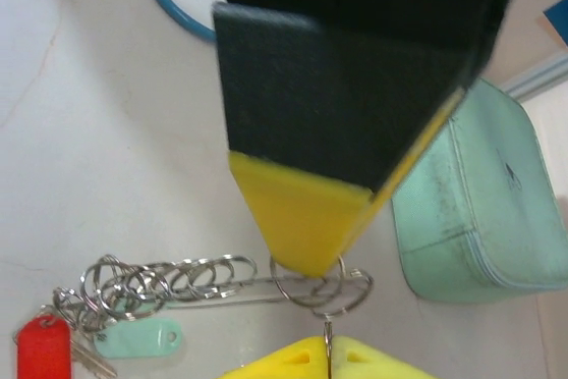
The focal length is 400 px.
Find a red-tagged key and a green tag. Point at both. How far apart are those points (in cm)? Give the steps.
Red-tagged key: pixel (43, 370), depth ≈ 19.5 cm
Green tag: pixel (137, 338), depth ≈ 23.1 cm
Difference in the image plane ≈ 3.0 cm
Depth difference = 23.1 − 19.5 = 3.6 cm
Distance = √(difference in the image plane² + depth difference²) = √(3.0² + 3.6²) = 4.7 cm
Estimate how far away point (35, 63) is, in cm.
24.1
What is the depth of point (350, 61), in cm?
7.8
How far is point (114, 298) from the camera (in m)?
0.229
